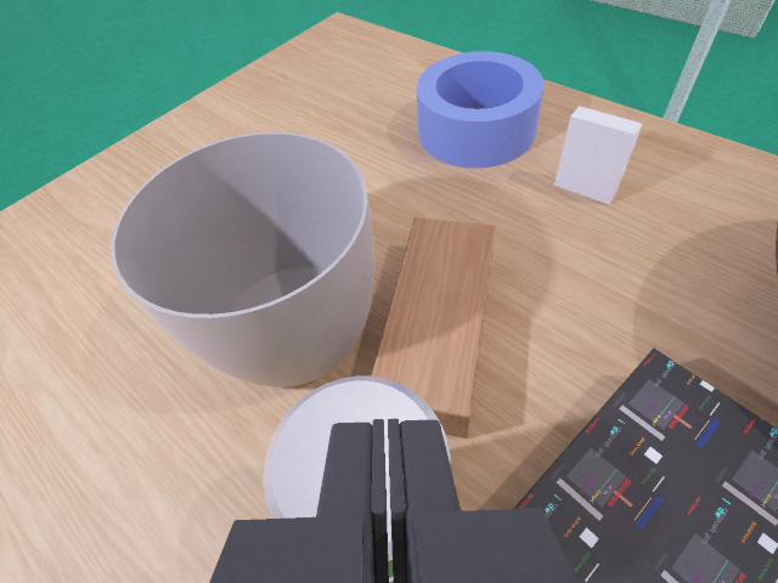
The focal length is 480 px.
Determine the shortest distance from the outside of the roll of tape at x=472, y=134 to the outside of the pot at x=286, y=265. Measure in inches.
6

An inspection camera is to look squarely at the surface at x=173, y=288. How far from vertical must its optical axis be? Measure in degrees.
82

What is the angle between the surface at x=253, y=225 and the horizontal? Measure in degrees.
79

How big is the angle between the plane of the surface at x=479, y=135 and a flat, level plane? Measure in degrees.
90

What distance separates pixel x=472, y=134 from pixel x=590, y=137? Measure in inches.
4

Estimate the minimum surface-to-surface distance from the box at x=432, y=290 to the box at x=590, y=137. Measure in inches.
4

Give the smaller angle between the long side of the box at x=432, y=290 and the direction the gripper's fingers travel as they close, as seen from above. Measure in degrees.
75

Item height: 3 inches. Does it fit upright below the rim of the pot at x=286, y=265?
yes

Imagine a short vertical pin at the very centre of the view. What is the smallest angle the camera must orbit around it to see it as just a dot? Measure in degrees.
37

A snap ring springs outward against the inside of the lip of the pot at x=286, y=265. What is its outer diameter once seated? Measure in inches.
5

